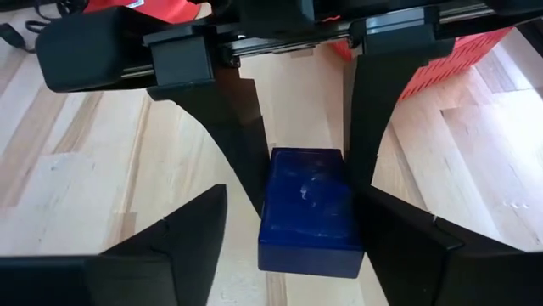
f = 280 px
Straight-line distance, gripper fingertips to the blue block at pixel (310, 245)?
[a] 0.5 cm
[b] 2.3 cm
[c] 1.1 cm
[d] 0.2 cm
[b]
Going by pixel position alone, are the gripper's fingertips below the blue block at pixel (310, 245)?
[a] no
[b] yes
[a]
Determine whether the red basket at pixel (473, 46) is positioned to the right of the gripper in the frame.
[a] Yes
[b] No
[a]
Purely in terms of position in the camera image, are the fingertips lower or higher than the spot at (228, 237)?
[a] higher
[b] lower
[a]
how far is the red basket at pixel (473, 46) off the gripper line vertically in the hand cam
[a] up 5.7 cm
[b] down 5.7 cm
[a]
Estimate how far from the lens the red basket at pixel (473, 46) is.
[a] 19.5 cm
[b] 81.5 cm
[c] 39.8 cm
[a]
